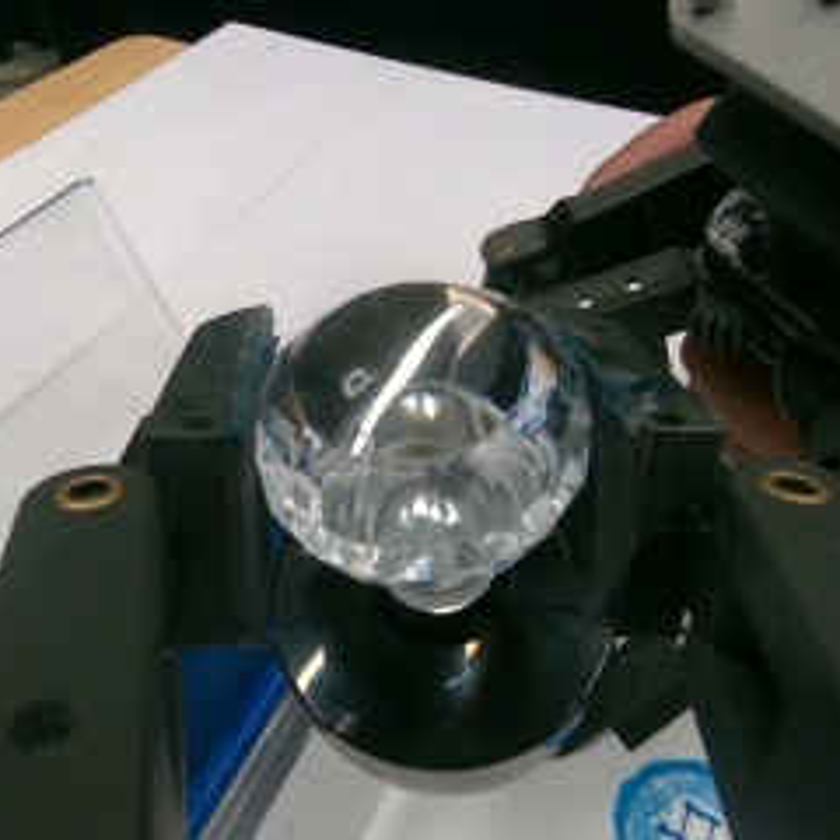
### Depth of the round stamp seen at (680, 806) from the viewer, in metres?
Approximately 0.196 metres.

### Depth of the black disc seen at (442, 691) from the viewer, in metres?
Approximately 0.096 metres.

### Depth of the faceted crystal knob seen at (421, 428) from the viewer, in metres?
Approximately 0.086 metres.

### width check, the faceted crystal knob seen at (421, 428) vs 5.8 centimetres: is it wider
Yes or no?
No.

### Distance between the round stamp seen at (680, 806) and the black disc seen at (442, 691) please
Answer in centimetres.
Approximately 14.0 centimetres.

